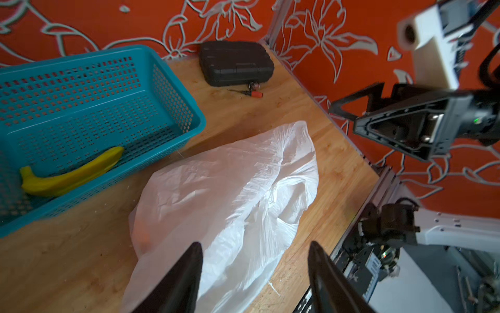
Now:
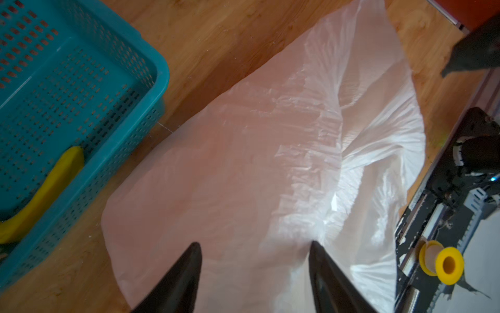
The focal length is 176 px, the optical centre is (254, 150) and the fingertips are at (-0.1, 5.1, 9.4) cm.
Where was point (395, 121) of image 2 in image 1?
[306, 172]
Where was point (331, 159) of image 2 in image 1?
[276, 167]
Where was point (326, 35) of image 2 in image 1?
[282, 129]
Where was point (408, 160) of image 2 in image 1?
[308, 187]
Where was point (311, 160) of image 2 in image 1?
[268, 167]
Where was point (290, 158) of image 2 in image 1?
[260, 166]
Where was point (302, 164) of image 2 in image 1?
[264, 168]
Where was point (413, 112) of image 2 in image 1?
[313, 170]
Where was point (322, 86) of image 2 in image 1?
[277, 146]
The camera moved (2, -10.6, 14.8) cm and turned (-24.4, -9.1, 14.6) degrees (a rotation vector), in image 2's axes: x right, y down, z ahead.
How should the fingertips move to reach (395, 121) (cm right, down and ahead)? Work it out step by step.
Match in image 1: (306, 172)
Lens distortion: small
Without the rotation = (306, 172) rotated by (24.4, 9.1, -14.6) degrees = (336, 75)
Shift in x = 336 − 395 = -59 px
Pixels from centre = 336 − 254 = 82 px
Depth = (focal length × move right − pixels from centre × move ahead) / shift = (176 × 2 − 82 × 14.8) / (-59) = (352 − 1213.6) / (-59) = -861.6 / (-59) = 14.6 cm
Right of the camera ≈ 11.8 cm
Down from the camera ≈ -2.2 cm
Offset = (right, down, depth) − fingertips = (11.8, -2.2, 14.6) − (-0.1, 5.1, 9.4) = (11.9, -7.3, 5.2) cm
Between the fingers? no
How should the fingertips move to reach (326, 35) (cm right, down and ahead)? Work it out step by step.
Match in image 1: (282, 129)
Lens distortion: small, but non-square pixels can throw off triangulation
Estimated depth ≈ 15.1 cm
Right of the camera ≈ 6.2 cm
Down from the camera ≈ -9.2 cm
Offset = (right, down, depth) − fingertips = (6.2, -9.2, 15.1) − (-0.1, 5.1, 9.4) = (6.3, -14.3, 5.7) cm
Between the fingers? no
